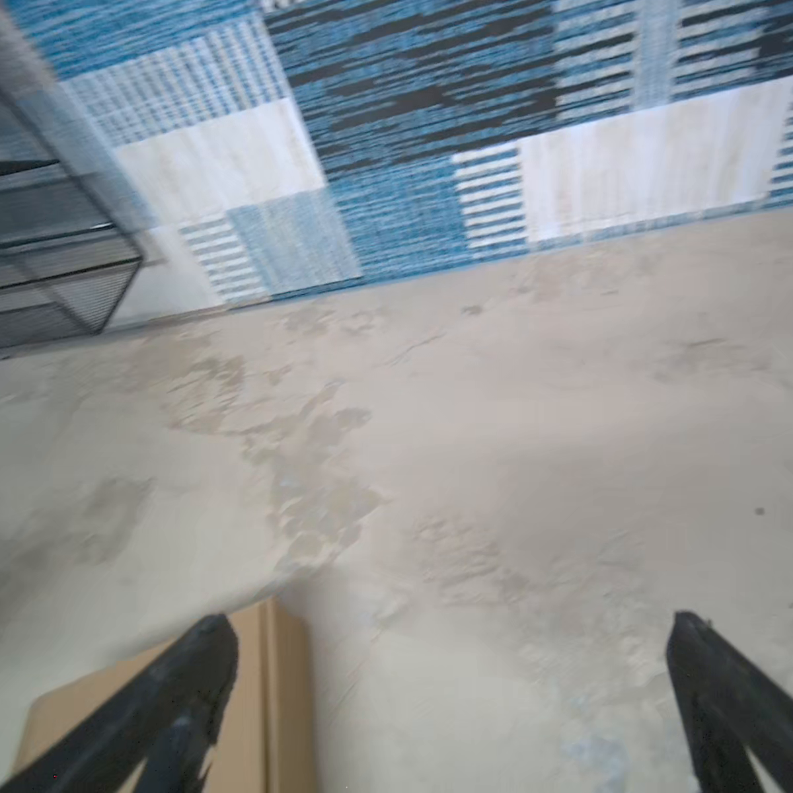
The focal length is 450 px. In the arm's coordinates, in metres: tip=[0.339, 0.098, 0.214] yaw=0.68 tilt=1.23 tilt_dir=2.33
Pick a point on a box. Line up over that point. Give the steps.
Box: pixel (263, 755)
Spot straight below the gripper: (534, 766)
Gap right in the image ≈ -0.131 m
Gap up in the image ≈ 0.000 m
Image right, in the arm's axes = (cos(yaw), sin(yaw)) = (cos(0.68), sin(0.68)) = (0.778, 0.629)
Image up, in the arm's axes = (-sin(yaw), cos(yaw)) = (-0.629, 0.778)
Move = gap right × image right + gap up × image up = -0.131 × (0.778, 0.629) + 0.000 × (-0.629, 0.778) = (-0.102, -0.082) m
Goal = tip + move = (0.339, 0.098) + (-0.102, -0.082) = (0.237, 0.016) m
Distance to move = √((-0.102)² + (-0.082)²) = 0.131 m
Already lined up (within 0.02 m)? 0.131 ≥ 0.02, so no
